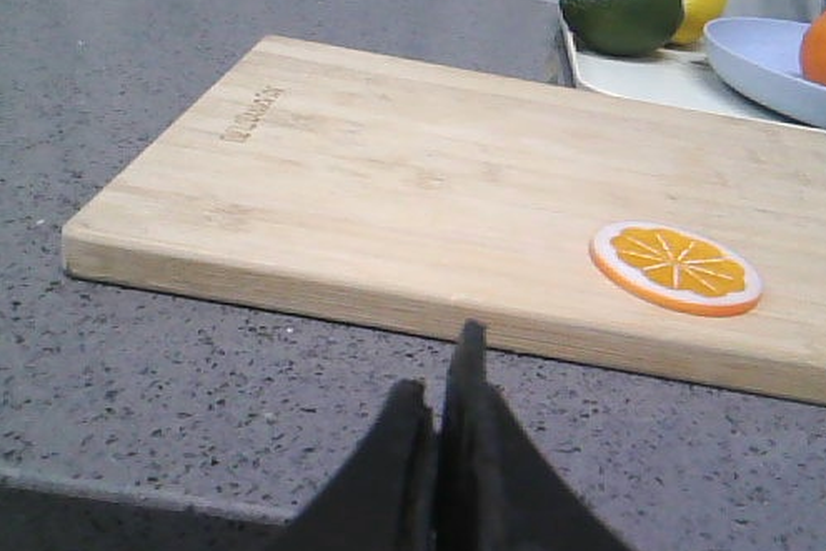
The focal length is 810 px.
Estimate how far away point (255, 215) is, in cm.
27.2
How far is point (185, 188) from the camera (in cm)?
28.0
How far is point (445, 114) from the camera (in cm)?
38.9
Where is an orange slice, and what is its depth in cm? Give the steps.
Pixel: (671, 267)
Opposite edges: (593, 239), (759, 298)
Apparent size = √((759 − 593)² + (298 − 239)²) = 176 px
Physical size ≈ 5.8 cm
Distance = focal length × physical size ÷ apparent size = 810 × 5.8 ÷ 176 = 26.7 cm
